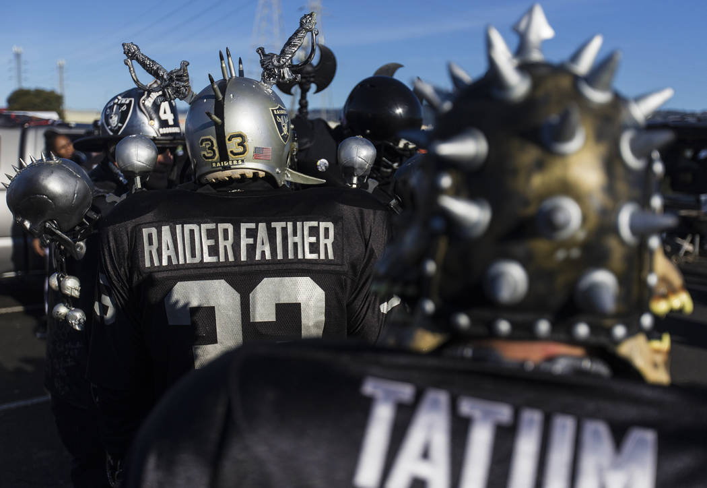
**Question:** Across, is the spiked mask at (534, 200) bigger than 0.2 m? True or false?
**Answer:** true

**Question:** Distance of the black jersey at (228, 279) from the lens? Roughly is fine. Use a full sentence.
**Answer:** The distance from the camera to the black jersey at (228, 279) is 2.0 m.

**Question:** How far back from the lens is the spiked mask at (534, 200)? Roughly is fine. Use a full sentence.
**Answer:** The distance between the camera and the spiked mask at (534, 200) comes out to 1.3 m.

